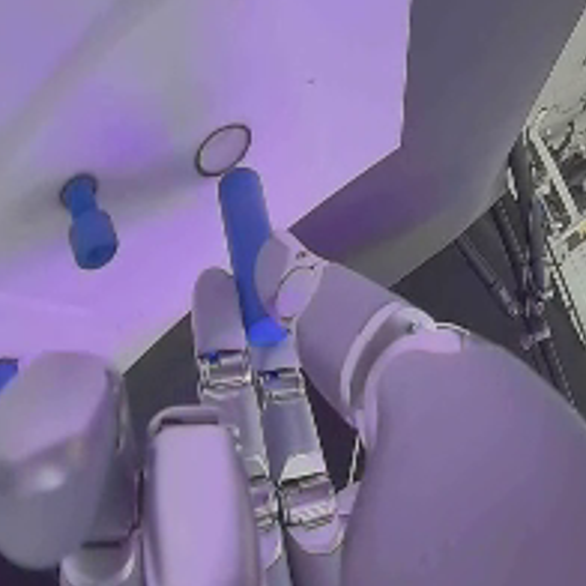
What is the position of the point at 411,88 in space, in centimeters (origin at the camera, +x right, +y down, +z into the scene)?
(5.4, -8.3, 18.9)

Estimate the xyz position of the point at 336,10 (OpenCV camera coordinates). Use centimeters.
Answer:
(1.1, -7.5, 12.5)

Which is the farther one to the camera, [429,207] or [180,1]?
[429,207]

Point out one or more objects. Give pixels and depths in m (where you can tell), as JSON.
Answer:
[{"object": "short blue pin", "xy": [85, 219], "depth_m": 0.109}, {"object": "blue peg", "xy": [243, 246]}]

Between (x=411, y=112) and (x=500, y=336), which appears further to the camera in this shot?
(x=500, y=336)

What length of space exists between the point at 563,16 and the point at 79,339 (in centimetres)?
29.7

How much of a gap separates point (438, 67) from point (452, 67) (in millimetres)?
14

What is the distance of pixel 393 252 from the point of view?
0.452 meters

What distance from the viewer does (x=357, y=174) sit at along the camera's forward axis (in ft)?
0.782

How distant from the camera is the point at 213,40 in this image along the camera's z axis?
0.357ft

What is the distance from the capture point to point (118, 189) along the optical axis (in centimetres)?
12.8

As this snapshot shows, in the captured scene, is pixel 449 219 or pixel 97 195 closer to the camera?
pixel 97 195

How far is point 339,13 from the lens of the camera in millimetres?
126

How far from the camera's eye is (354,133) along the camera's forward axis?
0.196 m

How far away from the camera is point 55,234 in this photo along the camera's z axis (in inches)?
4.88

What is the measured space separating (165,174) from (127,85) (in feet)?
0.127

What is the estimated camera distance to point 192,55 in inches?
4.28

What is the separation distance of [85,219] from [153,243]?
5.6 cm
